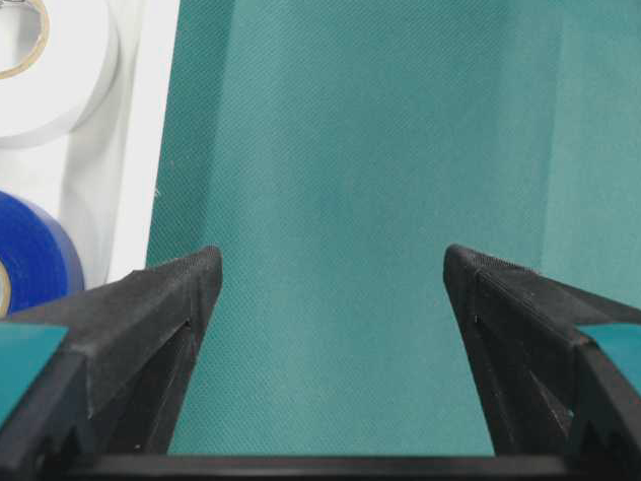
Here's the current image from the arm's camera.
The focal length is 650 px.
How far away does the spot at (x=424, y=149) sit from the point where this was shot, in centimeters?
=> It's roughly 25.0 centimeters from the lens.
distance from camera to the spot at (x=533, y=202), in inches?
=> The spot at (x=533, y=202) sits about 9.9 inches away.
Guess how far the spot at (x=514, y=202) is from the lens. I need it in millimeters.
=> The depth is 251 millimeters.
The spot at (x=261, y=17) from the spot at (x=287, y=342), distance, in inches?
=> Straight line: 4.9 inches.
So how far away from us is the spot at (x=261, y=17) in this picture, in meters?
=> That's 0.249 meters.
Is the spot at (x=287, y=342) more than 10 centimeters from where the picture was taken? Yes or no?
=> yes
